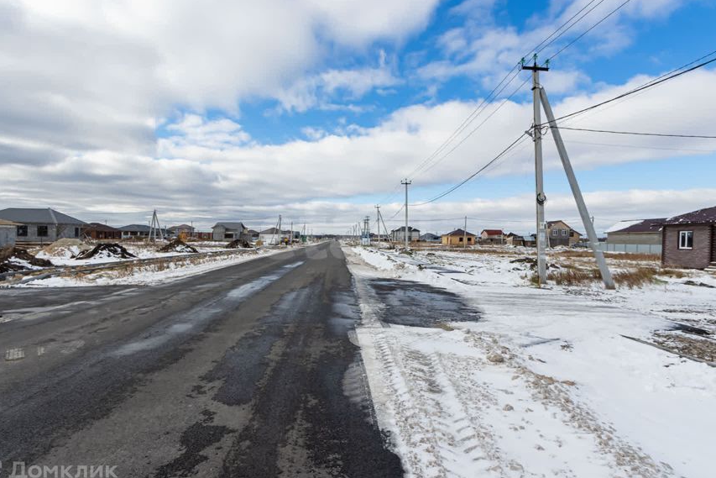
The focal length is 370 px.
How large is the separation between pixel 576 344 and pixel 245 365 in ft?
18.9

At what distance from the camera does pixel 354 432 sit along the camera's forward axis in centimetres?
345

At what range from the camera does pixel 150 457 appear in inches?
117

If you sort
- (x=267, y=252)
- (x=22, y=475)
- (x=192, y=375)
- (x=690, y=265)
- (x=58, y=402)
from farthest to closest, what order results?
(x=267, y=252), (x=690, y=265), (x=192, y=375), (x=58, y=402), (x=22, y=475)

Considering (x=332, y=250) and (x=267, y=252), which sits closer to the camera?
(x=267, y=252)

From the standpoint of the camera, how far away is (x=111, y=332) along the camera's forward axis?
6854mm

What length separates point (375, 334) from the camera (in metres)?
7.11

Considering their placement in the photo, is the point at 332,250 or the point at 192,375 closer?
the point at 192,375

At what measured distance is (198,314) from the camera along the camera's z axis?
858 cm

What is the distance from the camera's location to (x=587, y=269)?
22.8 m

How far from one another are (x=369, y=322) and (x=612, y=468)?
5479 mm

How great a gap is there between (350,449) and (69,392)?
11.1 ft

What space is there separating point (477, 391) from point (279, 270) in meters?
17.9

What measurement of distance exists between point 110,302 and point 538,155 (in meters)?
15.9

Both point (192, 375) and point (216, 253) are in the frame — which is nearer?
point (192, 375)

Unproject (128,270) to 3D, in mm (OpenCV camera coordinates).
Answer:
(-11809, 1617, 18651)

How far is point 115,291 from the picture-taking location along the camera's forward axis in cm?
1219

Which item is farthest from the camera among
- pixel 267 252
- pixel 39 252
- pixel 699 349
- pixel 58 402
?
pixel 267 252

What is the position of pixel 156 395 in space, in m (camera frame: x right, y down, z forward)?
(-2.31, 1.79, 4.17)

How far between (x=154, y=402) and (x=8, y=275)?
1788 cm

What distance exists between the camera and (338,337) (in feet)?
22.6

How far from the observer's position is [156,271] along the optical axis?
1934 cm

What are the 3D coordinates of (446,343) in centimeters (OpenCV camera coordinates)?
(155, 183, 656)
